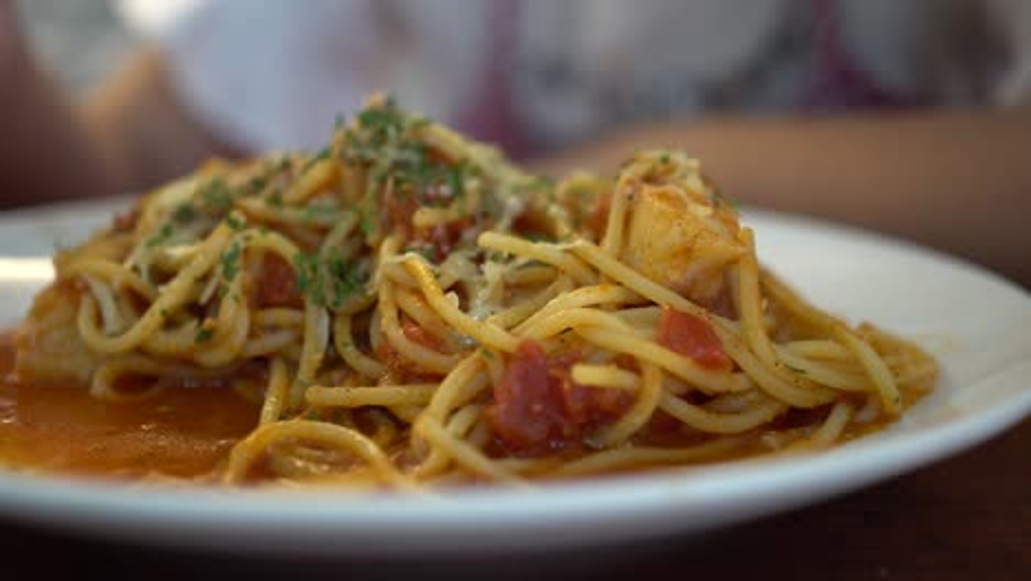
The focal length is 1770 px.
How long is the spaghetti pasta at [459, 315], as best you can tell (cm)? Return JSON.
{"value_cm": 16.6}
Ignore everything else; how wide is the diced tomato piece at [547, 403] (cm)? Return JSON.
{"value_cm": 2.3}
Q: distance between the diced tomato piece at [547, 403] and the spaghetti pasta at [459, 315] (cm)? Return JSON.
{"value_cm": 2.9}
